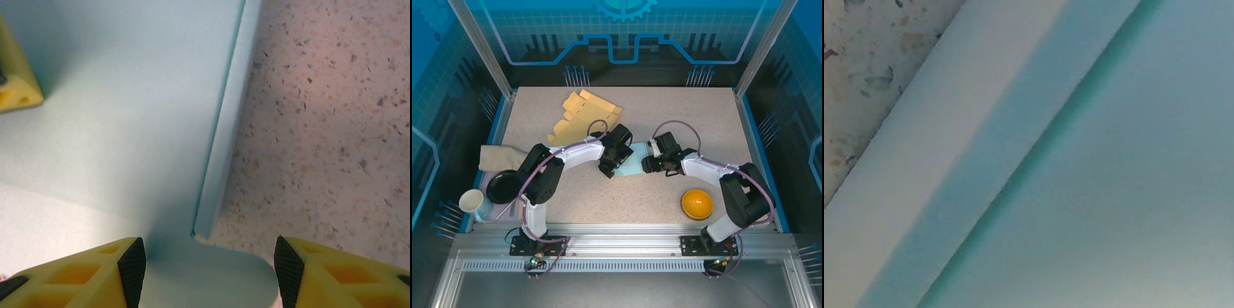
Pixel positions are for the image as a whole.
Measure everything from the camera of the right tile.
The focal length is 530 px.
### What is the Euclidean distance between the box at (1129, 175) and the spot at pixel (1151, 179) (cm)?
0.4 cm

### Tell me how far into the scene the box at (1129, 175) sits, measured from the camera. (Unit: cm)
7.0 cm

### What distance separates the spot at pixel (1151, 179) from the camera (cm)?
7.2 cm

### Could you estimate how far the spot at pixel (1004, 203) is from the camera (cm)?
6.5 cm

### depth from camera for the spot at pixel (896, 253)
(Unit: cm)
6.3 cm

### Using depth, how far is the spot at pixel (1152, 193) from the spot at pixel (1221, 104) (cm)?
1.5 cm

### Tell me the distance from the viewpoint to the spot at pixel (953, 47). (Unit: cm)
8.2 cm

